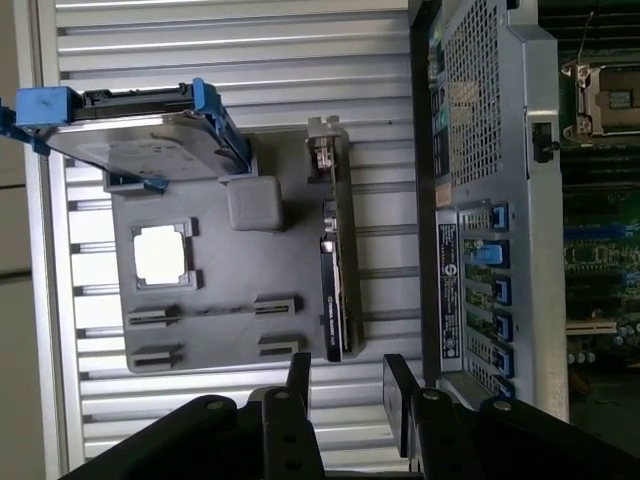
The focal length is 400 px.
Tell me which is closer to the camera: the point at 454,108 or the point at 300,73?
the point at 454,108

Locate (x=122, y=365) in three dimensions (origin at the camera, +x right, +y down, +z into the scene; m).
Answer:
(-0.184, 0.113, 0.364)

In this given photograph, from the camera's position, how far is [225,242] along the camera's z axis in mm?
355

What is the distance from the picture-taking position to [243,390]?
0.37m

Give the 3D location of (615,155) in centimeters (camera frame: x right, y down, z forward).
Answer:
(25.6, -7.7, 34.0)

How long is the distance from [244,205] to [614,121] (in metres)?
0.33

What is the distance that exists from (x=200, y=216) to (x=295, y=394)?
0.27 m

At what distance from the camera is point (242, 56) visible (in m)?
0.36

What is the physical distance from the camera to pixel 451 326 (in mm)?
347

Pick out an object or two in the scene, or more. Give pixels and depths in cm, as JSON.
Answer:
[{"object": "thin dark card", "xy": [336, 285], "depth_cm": 28.4}, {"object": "processor chip", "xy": [161, 252], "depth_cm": 34.1}]

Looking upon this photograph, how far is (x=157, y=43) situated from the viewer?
1.180 feet

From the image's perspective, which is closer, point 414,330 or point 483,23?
point 483,23

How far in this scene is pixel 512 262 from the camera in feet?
0.70

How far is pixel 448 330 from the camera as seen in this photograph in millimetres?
347

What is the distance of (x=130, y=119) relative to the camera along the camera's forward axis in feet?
0.68

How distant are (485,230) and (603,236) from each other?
17.9 centimetres

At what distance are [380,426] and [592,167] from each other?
0.983ft

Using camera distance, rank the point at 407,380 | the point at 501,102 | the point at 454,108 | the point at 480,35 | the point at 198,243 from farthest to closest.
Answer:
the point at 198,243, the point at 454,108, the point at 480,35, the point at 501,102, the point at 407,380
